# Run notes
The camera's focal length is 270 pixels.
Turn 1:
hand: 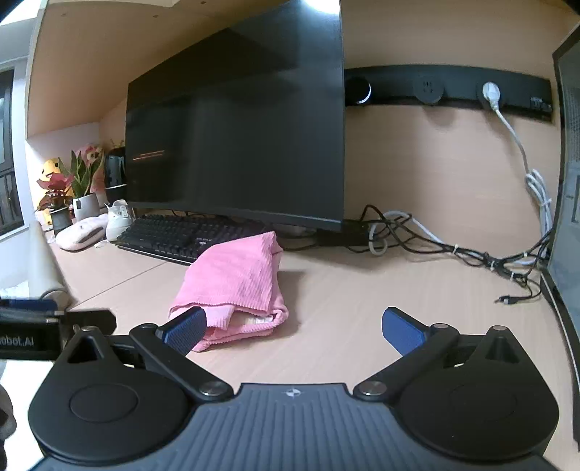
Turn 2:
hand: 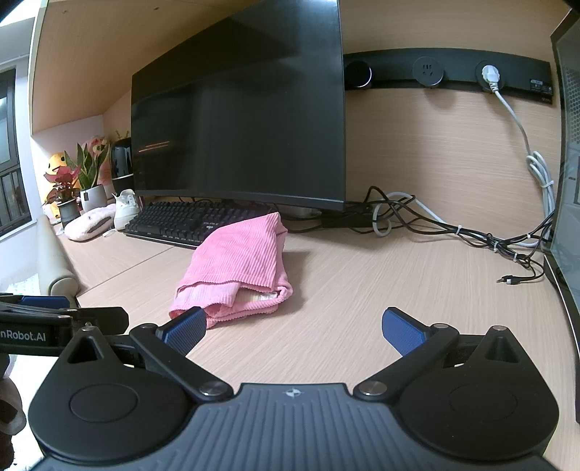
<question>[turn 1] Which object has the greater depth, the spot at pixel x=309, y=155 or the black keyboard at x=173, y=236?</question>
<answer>black keyboard at x=173, y=236</answer>
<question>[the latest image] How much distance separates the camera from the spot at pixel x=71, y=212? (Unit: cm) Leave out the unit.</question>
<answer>81.9</answer>
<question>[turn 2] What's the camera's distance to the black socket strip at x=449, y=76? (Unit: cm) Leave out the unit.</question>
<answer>36.2</answer>
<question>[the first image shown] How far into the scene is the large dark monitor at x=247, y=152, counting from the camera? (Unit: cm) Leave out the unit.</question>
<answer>45.1</answer>
